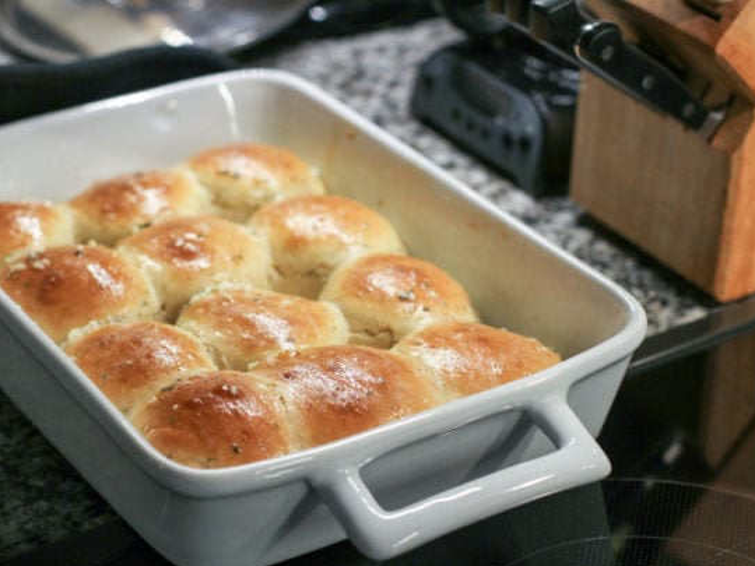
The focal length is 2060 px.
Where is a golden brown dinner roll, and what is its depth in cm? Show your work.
Location: (346, 390)
Edge pixels: (250, 371), (435, 396)
Apparent span = sqrt((435 - 250)**2 + (396 - 371)**2) = 187 px
Real span ~ 8.9 cm
Distance = focal length * real span / apparent span = 2060 * 8.9 / 187 = 98.0 cm
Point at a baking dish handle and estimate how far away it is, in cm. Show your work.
Location: (466, 495)
Edge pixels: (343, 526), (597, 447)
Apparent span = sqrt((597 - 343)**2 + (526 - 447)**2) = 266 px
Real span ~ 11.7 cm
Distance = focal length * real span / apparent span = 2060 * 11.7 / 266 = 90.6 cm
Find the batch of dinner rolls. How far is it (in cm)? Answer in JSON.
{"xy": [239, 303], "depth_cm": 105.8}
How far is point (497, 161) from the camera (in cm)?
130.9
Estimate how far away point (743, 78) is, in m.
1.063
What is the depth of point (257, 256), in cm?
112.9
